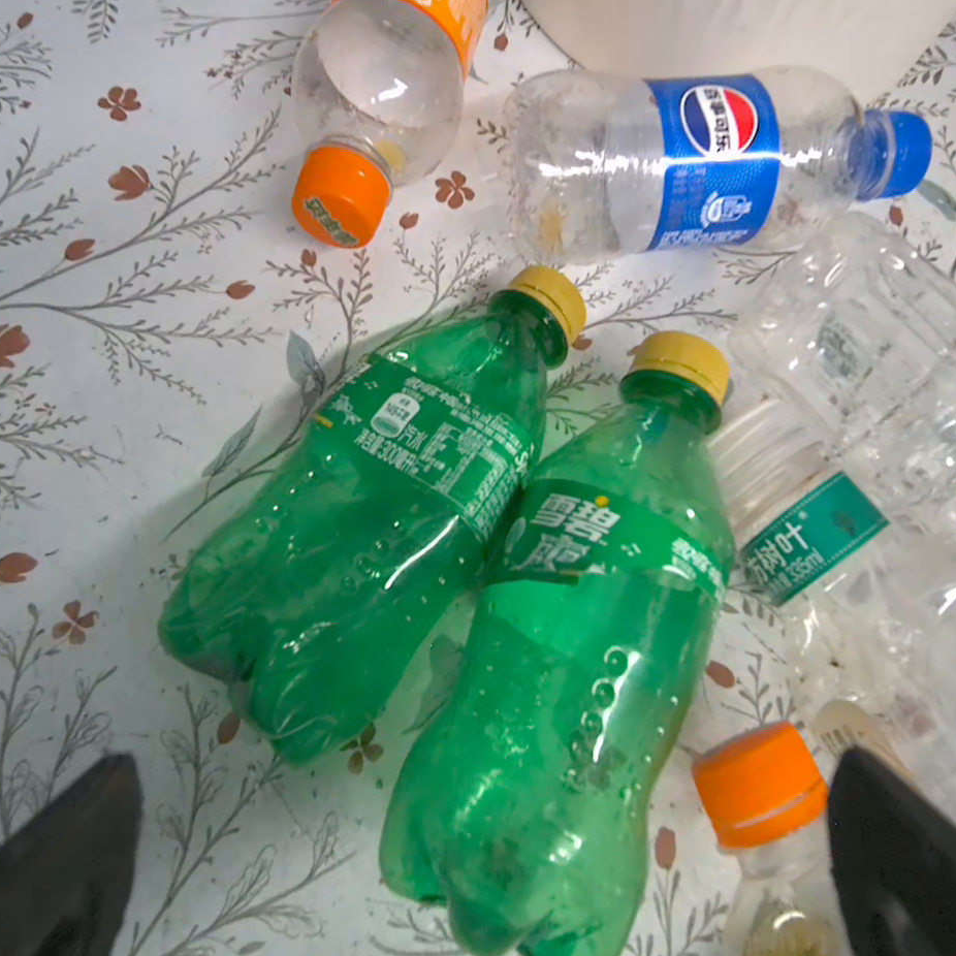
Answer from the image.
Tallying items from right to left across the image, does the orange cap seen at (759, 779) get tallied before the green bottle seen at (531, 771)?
yes
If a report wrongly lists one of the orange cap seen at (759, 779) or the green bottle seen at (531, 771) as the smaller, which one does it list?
the green bottle
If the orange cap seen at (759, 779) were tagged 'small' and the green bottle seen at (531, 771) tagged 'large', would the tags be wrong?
no
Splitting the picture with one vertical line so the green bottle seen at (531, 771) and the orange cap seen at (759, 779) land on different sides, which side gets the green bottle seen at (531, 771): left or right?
left
